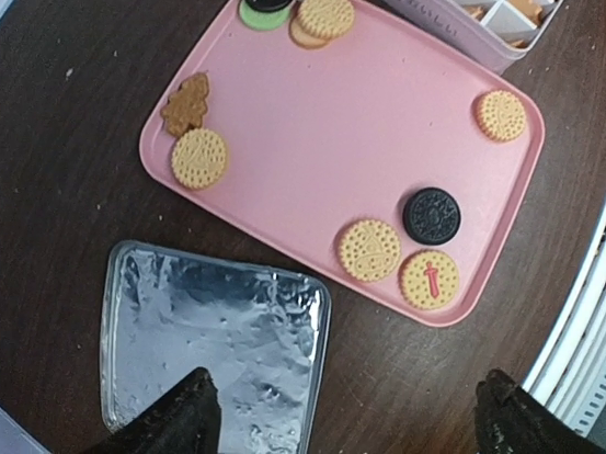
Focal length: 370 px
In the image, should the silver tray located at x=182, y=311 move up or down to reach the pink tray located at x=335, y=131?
up
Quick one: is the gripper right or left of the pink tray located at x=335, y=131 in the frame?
right
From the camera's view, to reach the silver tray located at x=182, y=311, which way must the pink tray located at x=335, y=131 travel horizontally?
left
